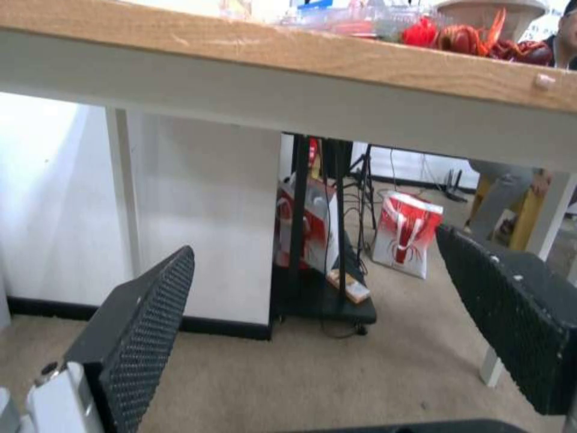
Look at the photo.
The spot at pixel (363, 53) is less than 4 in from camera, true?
no
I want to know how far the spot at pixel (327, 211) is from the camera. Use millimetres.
1102 mm or so.
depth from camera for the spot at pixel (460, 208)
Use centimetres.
The depth is 269.8 cm.
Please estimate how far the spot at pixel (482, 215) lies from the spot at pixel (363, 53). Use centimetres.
It comes to 195.7 cm.
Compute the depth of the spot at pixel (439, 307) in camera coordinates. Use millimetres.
I'd say 1376 mm.
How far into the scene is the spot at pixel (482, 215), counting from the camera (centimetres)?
Depth: 179.4 cm.
